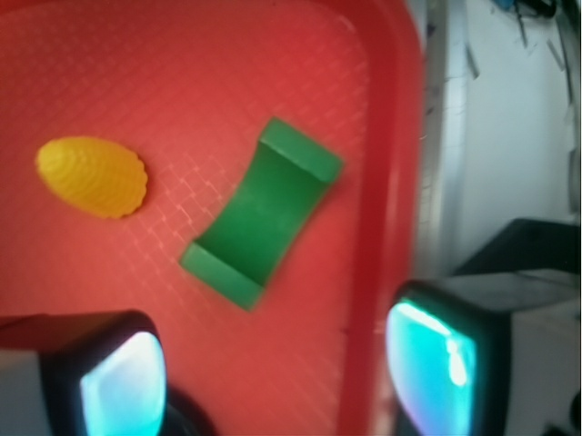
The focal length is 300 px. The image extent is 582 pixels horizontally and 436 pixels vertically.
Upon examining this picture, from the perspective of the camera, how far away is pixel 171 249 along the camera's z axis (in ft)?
0.436

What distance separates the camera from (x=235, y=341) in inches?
5.15

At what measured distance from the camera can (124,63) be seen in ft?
0.450

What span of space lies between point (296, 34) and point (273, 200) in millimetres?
82

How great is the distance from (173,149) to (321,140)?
0.067 meters

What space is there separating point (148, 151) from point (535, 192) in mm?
199

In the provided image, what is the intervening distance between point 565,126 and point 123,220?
240 millimetres

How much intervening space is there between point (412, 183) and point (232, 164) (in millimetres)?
75

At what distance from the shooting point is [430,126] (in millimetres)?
123

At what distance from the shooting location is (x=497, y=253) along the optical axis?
0.112m

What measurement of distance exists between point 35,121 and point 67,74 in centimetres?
2.8

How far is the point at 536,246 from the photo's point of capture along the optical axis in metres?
0.111

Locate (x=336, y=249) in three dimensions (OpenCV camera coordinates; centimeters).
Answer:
(2.6, 1.2, 13.1)

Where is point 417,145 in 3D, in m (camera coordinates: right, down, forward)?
(0.054, -0.029, 0.113)

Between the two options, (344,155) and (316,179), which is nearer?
(316,179)

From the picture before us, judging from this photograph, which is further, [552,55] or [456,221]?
[552,55]

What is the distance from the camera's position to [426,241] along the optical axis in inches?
4.81

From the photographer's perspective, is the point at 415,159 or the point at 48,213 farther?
the point at 48,213

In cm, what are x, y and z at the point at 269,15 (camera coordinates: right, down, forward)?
(-0.3, -9.7, 13.6)

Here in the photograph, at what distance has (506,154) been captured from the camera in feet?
0.496

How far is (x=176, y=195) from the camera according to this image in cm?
13.4
